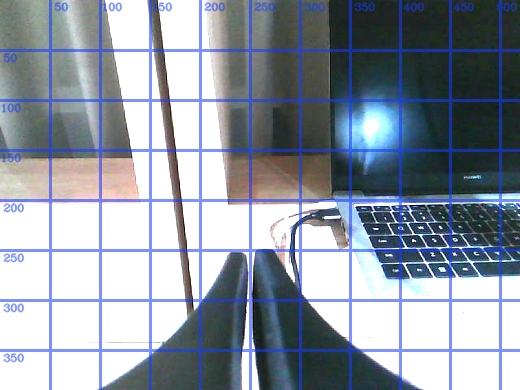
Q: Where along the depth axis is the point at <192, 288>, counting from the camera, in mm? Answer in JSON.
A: {"value_mm": 289}
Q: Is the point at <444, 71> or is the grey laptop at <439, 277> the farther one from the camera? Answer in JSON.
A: {"value": "point at <444, 71>"}
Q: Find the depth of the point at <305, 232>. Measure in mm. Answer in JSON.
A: {"value_mm": 402}
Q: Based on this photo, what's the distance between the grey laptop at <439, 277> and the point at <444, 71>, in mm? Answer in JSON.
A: {"value_mm": 226}
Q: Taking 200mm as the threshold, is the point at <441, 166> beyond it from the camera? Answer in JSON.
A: {"value": true}
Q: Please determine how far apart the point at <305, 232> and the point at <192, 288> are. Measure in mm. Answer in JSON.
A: {"value_mm": 151}
